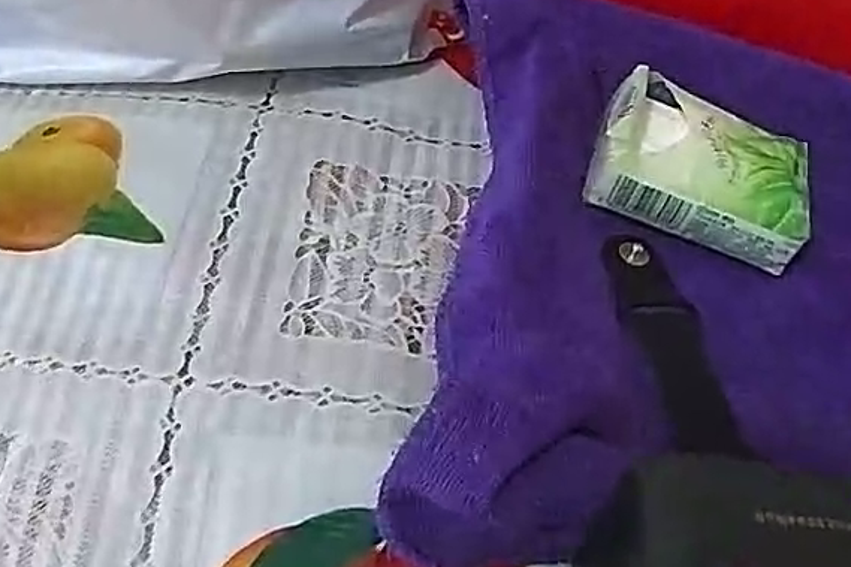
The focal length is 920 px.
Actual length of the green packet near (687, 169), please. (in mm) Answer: 75 mm.
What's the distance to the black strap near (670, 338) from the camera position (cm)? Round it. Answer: 28 cm.
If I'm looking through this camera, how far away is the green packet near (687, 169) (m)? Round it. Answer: 0.29 m.
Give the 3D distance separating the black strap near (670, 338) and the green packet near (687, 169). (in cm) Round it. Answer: 6 cm.
